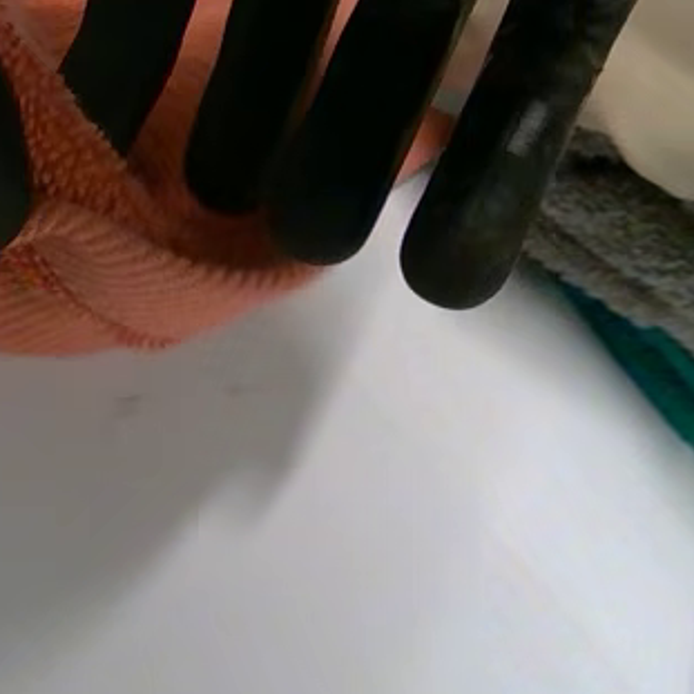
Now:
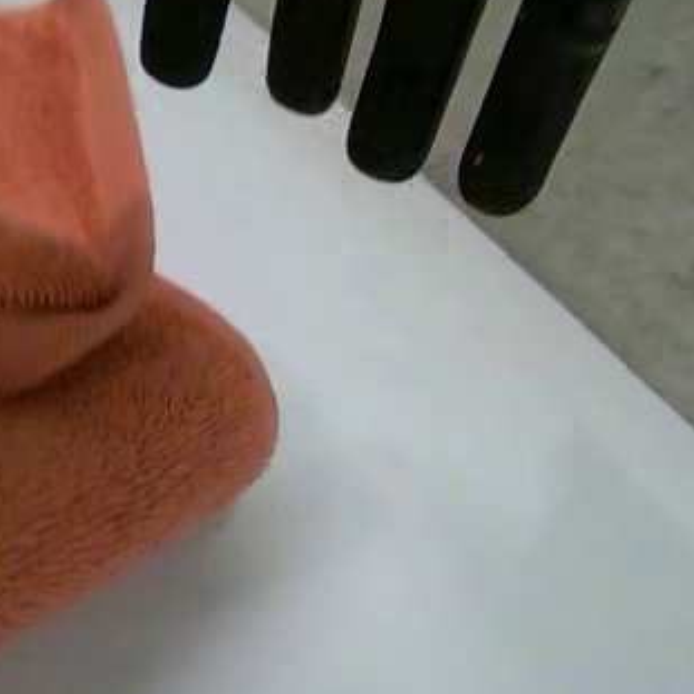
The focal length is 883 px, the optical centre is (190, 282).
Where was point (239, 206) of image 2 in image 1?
out of view
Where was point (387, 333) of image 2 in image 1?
out of view
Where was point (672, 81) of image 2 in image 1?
out of view
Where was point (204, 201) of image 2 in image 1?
out of view
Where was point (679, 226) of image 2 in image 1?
out of view
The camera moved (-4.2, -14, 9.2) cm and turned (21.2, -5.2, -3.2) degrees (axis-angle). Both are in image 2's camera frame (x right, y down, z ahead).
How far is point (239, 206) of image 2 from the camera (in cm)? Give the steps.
Same point in image 1: out of view, so can't triangulate
Depth by eye ≈ 40.4 cm
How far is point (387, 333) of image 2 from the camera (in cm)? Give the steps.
Same point in image 1: out of view, so can't triangulate
Depth by eye ≈ 39.0 cm
